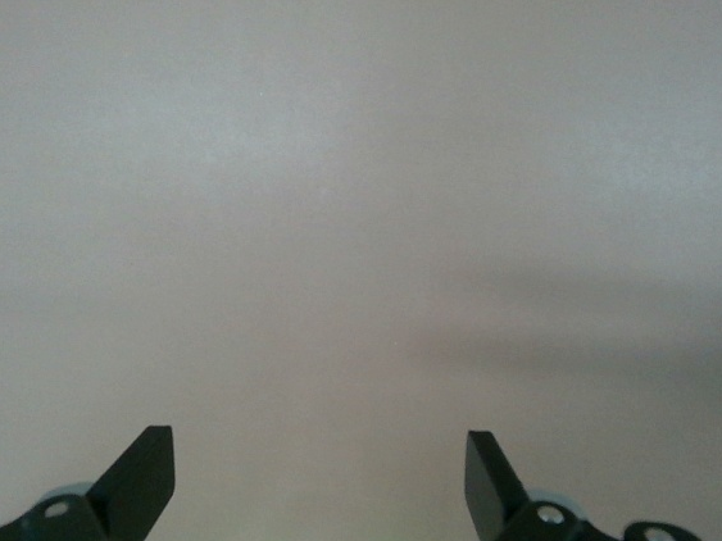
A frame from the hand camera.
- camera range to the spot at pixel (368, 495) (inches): 26.2
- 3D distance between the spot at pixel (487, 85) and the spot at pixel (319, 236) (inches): 10.6
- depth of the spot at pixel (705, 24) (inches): 22.3
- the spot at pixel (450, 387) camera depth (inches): 25.2
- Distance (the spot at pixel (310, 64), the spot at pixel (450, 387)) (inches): 17.2
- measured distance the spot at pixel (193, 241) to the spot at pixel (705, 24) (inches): 25.8
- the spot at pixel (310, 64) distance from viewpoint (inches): 23.4
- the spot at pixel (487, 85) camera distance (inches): 23.1
